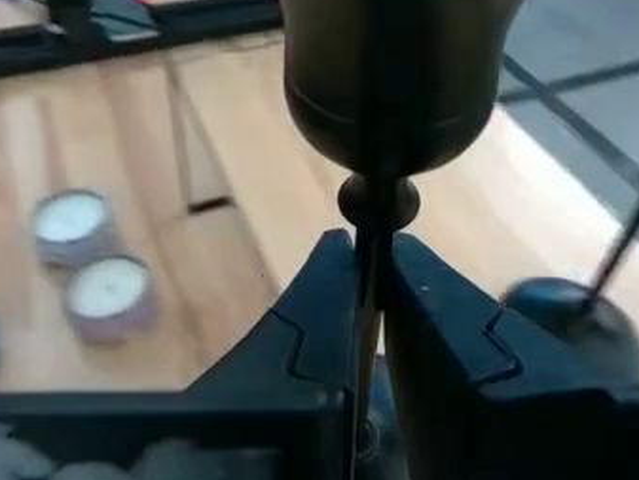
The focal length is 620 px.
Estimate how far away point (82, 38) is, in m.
0.675
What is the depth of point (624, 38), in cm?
255.3
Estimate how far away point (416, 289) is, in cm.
8.2
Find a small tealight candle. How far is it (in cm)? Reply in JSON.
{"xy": [110, 289], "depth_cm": 42.9}
